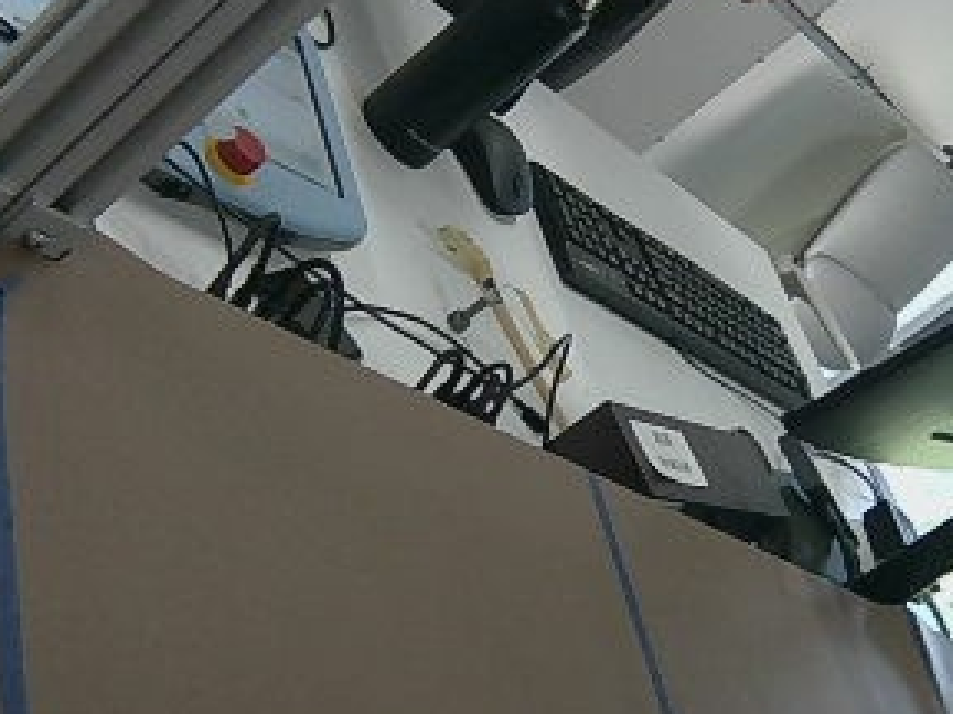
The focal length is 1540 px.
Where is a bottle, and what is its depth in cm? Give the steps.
Location: (478, 67)
Endpoints: (466, 12), (528, 81)
Size in the image = √((528 − 466)² + (81 − 12)²) = 93 px
Real size ≈ 6.9 cm
Distance from the camera = focal length × real size ÷ size in the image = 1540 × 6.9 ÷ 93 = 114.3 cm
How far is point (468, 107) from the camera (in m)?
1.188
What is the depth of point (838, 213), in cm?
258.1
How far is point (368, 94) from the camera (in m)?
1.228
